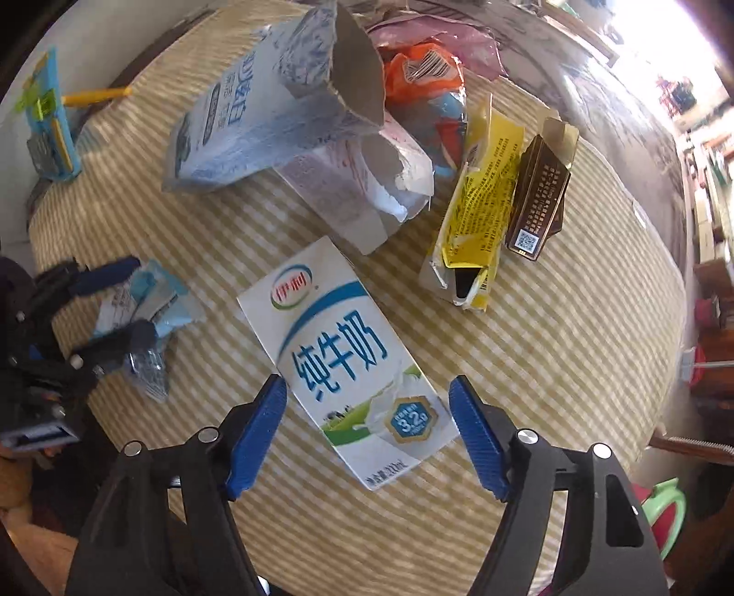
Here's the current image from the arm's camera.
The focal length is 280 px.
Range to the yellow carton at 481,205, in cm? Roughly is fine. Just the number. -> 13
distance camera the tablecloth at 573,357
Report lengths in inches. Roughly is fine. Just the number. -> 6
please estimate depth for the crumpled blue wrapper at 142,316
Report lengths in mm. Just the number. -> 121
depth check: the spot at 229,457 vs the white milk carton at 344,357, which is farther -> white milk carton at 344,357
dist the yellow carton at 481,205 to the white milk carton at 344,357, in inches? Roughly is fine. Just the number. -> 4
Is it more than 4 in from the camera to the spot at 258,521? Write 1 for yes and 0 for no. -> 1
